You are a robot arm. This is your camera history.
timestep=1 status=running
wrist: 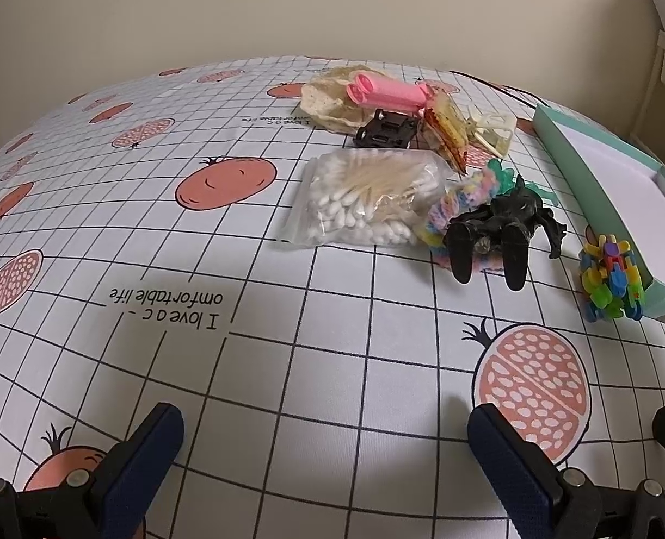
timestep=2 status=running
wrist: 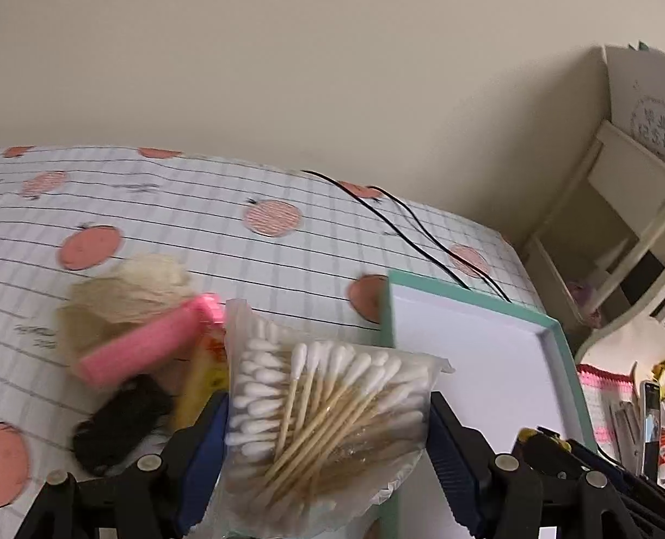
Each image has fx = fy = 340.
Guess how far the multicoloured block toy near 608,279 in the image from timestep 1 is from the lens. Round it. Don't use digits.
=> Thirteen centimetres
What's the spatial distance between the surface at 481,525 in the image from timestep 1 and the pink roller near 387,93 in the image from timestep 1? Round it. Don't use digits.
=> Twenty-seven centimetres
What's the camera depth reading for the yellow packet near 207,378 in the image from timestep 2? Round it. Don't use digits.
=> Seventeen centimetres
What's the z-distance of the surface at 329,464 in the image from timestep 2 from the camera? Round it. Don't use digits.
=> Nine centimetres
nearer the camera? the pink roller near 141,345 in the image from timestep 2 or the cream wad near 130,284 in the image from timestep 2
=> The pink roller
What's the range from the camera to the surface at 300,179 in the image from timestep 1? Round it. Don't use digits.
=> Twenty-one centimetres
